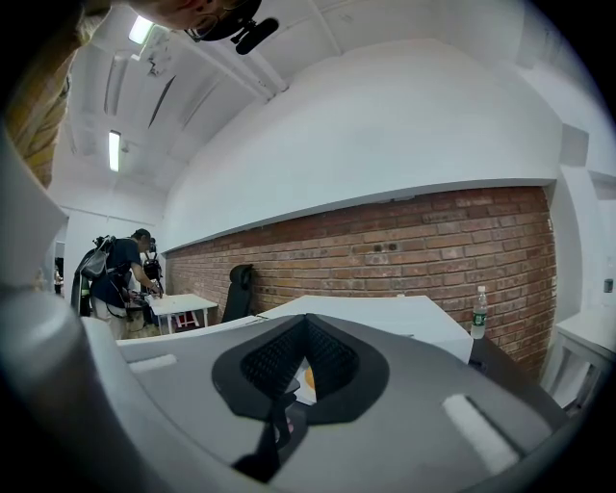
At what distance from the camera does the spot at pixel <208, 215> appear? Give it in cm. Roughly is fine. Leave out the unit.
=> 129
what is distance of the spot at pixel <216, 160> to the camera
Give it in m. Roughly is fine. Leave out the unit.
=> 1.43
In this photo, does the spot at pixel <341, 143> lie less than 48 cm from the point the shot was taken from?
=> No
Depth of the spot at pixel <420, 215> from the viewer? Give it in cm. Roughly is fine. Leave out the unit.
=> 59
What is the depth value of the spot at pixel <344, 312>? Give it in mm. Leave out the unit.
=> 344
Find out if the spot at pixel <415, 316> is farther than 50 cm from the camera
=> No
